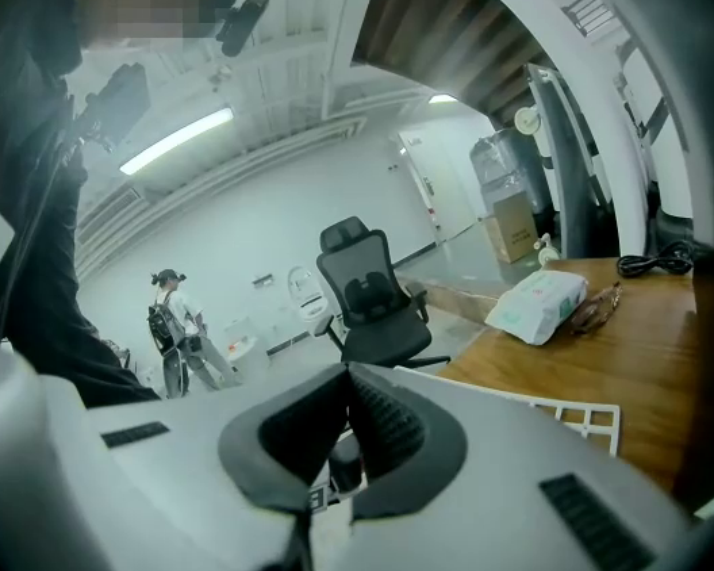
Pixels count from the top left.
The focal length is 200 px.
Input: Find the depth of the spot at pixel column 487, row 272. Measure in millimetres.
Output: 1596 millimetres
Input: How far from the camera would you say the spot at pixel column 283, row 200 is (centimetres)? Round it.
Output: 270 centimetres
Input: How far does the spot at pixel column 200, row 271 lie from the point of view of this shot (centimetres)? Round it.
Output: 250 centimetres
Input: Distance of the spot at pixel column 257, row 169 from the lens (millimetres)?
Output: 2479 millimetres
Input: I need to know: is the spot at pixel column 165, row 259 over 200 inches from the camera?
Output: no
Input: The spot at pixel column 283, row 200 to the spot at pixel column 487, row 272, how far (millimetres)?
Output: 2698 millimetres
